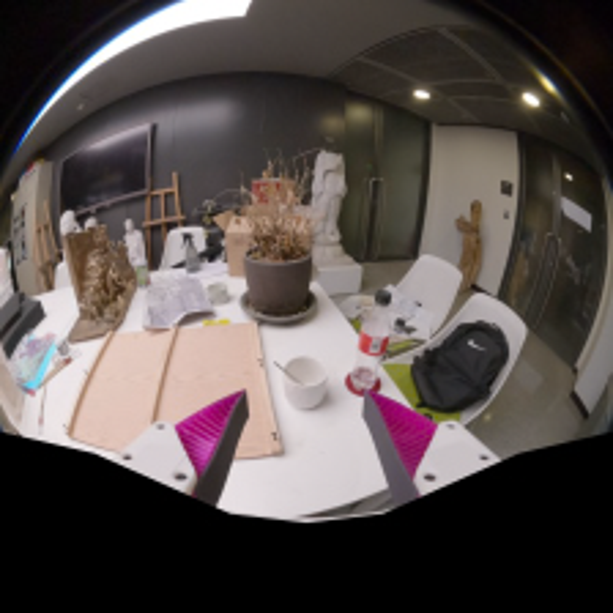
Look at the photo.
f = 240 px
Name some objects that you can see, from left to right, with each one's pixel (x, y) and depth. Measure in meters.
white statue: [135, 244], 1.943 m
beige wooden board: [140, 379], 0.492 m
white chair: [173, 253], 1.788 m
wooden easel: [179, 220], 2.230 m
plastic bottle: [192, 261], 1.101 m
cardboard box: [239, 233], 0.974 m
potted dried plant: [277, 264], 0.673 m
white cup: [307, 384], 0.523 m
white statue: [329, 184], 2.228 m
plastic bottle: [376, 332], 0.439 m
white chair: [433, 283], 1.308 m
black backpack: [458, 373], 0.790 m
brown carved sculpture: [472, 242], 2.570 m
white chair: [477, 307], 0.917 m

